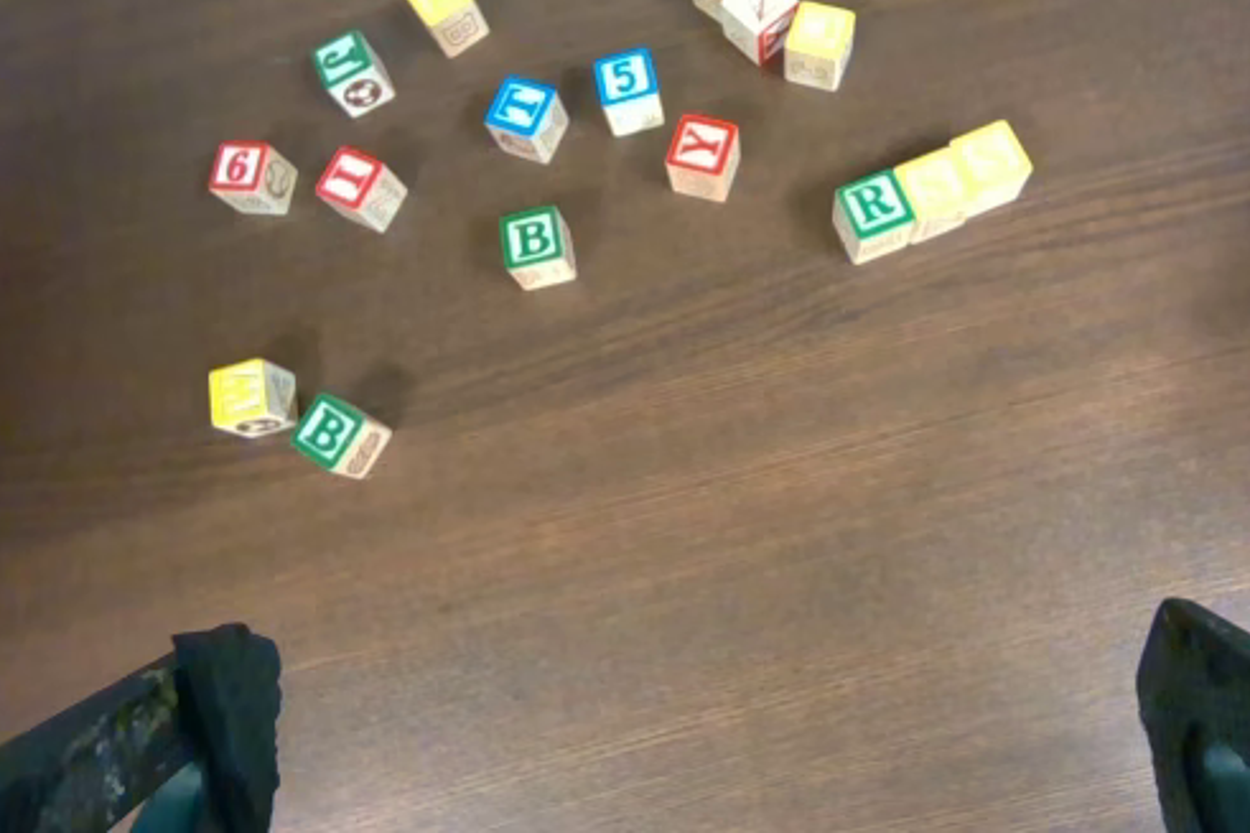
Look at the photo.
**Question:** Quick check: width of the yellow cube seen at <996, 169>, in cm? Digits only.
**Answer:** 3.3

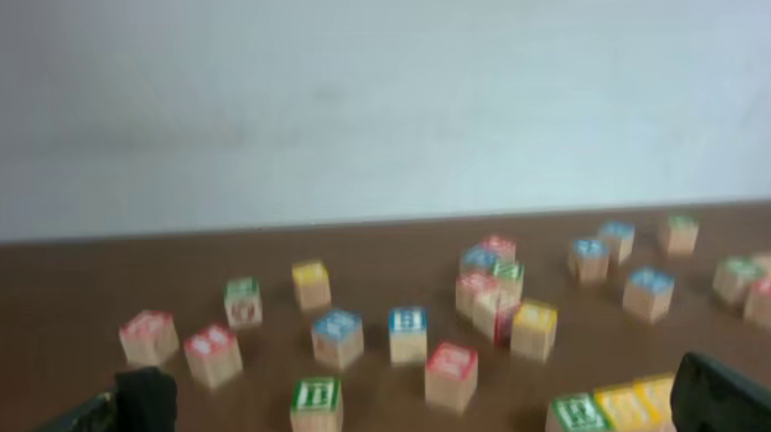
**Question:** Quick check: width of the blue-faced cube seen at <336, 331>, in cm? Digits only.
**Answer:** 4.0

